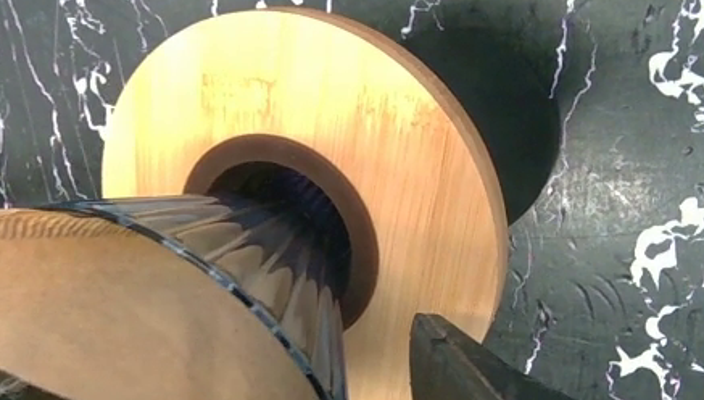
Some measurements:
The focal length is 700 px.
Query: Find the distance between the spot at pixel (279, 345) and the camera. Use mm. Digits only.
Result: 117
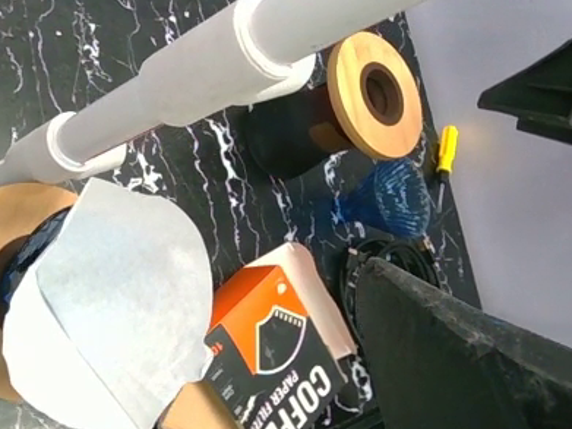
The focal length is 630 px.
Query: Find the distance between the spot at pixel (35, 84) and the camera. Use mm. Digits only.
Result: 504
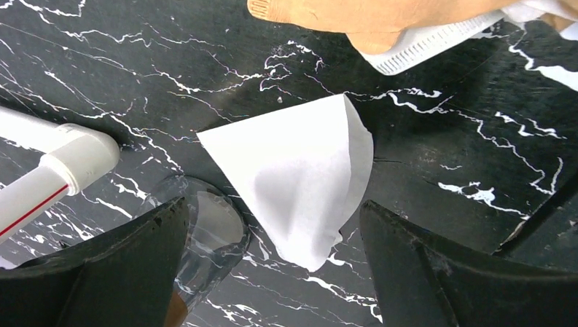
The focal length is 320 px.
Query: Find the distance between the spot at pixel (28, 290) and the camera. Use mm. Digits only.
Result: 51
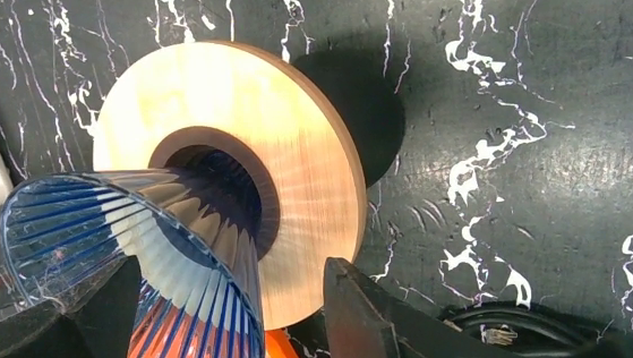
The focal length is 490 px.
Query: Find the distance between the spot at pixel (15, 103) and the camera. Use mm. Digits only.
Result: 413
